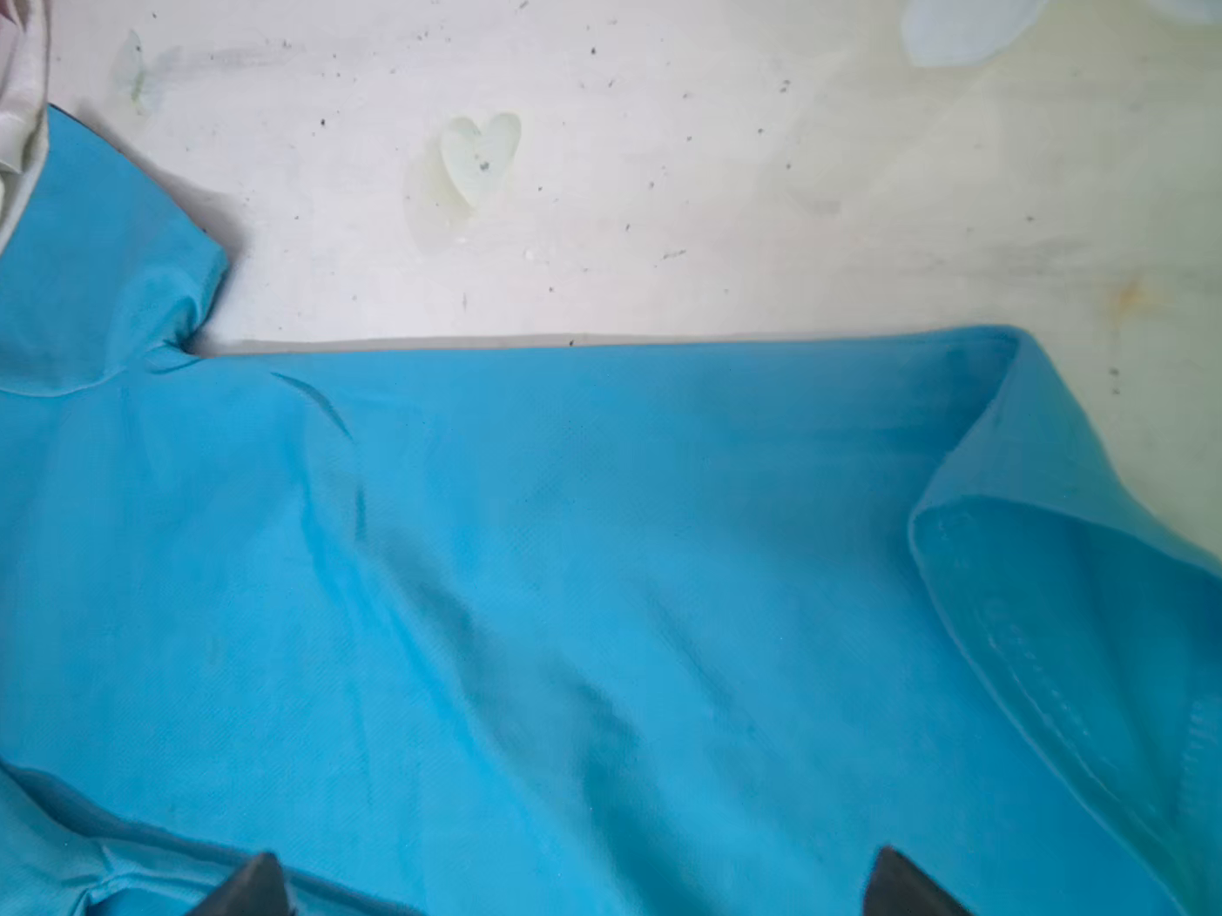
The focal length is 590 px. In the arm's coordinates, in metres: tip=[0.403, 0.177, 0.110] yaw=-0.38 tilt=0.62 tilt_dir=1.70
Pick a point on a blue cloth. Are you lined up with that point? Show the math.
Blue cloth: at (558, 636)
Spot straight below the gripper: (676, 740)
Offset right in the picture ≈ -0.039 m
Offset up in the picture ≈ 0.028 m
Picture right, in the arm's axes = (cos(yaw), sin(yaw)) = (cos(-0.38), sin(-0.38)) = (0.929, -0.371)
Picture up, in the arm's axes = (-sin(yaw), cos(yaw)) = (0.371, 0.929)
Move = offset right · picture right + offset up · picture up = -0.039 · (0.929, -0.371) + 0.028 · (0.371, 0.929) = (-0.026, 0.040) m
Target = tip + move = (0.403, 0.177) + (-0.026, 0.040) = (0.377, 0.217) m
Distance to move = √((-0.026)² + 0.040²) = 0.048 m
Lined up (within 0.02 m)? 0.048 ≥ 0.02, so no
